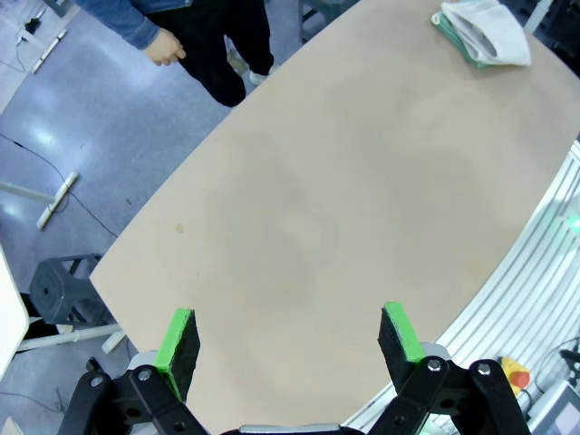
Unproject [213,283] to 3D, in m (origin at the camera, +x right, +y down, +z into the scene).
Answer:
(-0.147, 0.116, 0.617)

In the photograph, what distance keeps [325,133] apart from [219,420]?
614 millimetres

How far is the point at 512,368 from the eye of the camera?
0.554 m

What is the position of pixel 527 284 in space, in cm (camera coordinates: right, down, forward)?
(56.7, 14.5, 62.8)

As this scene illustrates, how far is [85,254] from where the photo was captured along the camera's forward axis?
1.704 meters

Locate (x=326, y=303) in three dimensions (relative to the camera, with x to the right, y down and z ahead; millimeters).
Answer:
(67, 143, 575)

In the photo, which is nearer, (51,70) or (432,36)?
(432,36)

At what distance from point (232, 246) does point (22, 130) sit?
2650 millimetres

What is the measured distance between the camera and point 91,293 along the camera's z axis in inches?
54.77

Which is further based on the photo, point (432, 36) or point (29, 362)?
point (29, 362)

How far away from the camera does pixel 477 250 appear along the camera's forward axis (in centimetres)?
53.8

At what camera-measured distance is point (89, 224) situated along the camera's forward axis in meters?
1.726

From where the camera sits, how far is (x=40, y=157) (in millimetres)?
1904

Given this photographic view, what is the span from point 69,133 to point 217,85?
148.4cm

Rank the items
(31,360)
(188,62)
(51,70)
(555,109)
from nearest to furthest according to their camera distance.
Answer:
(555,109) → (188,62) → (31,360) → (51,70)

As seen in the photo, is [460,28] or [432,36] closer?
[460,28]

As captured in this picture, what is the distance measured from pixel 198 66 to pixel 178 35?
0.182 metres

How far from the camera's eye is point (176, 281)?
63.2cm

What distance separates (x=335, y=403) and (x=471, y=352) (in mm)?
346

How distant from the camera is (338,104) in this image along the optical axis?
0.627 metres

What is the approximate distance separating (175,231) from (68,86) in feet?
7.323

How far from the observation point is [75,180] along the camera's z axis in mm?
1796

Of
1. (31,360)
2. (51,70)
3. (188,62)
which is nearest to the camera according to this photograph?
(188,62)
